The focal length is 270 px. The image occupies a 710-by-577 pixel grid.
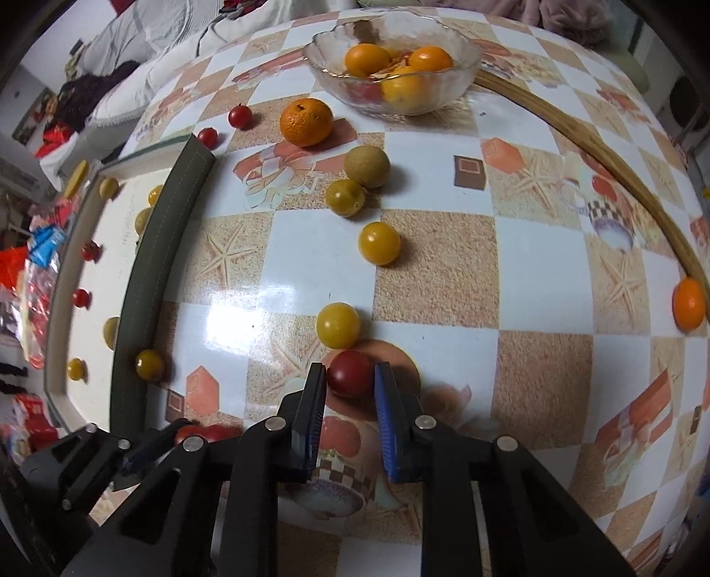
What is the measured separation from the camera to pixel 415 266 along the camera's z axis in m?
0.137

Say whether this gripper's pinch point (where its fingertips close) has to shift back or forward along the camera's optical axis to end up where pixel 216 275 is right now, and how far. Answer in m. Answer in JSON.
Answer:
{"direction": "forward", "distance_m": 0.032}

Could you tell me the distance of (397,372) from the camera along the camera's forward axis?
0.129 metres

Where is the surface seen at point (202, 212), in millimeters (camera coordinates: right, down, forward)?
(-110, -68, 177)

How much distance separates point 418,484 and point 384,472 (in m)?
0.019

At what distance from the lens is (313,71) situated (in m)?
0.136

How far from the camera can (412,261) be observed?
0.138 metres

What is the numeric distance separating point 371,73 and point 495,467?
24.5 centimetres

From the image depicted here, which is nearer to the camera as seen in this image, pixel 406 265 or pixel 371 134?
pixel 406 265

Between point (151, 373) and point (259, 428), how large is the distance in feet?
0.406

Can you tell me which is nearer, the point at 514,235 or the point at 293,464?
the point at 293,464

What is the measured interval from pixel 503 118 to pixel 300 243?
177 mm

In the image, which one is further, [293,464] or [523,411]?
[523,411]

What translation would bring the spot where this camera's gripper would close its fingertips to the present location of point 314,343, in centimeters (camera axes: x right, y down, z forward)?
(-1.8, -1.6, 1.0)

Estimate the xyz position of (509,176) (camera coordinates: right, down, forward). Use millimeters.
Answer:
(101, -79, 135)

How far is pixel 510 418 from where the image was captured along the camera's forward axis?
0.111m

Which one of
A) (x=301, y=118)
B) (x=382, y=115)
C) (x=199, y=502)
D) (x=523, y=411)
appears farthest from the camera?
(x=382, y=115)

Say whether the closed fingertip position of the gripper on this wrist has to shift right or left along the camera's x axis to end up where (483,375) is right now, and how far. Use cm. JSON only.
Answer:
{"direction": "right", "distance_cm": 6.5}

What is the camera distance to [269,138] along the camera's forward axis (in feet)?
0.588

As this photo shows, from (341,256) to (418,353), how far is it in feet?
0.214

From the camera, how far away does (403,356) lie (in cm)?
13.0

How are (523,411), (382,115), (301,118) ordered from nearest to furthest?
1. (523,411)
2. (301,118)
3. (382,115)

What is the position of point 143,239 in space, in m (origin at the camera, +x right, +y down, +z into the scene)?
(-0.137, -0.042, 0.141)

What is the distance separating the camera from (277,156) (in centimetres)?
17.2

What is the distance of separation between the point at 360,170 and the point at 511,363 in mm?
127

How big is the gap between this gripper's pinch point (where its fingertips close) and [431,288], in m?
0.060

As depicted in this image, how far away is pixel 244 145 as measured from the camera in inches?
7.22
